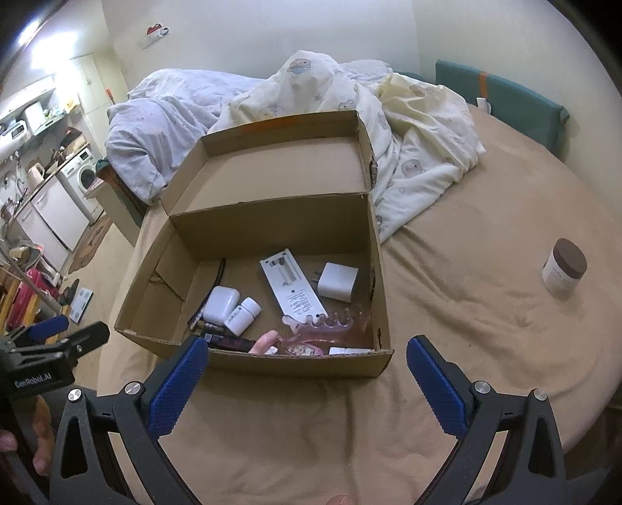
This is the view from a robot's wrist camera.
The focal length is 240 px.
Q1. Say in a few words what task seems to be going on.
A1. Packing or unpacking small items

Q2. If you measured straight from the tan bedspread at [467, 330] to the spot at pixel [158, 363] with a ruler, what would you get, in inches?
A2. About 15.9 in.

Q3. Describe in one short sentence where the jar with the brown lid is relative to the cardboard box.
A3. The jar is on the bed, to the right of the cardboard box.

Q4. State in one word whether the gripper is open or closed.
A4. Open

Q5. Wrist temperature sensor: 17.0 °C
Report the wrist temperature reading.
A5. 17.0 °C

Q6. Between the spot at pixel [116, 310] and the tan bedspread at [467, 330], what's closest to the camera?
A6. The tan bedspread at [467, 330] is in front.

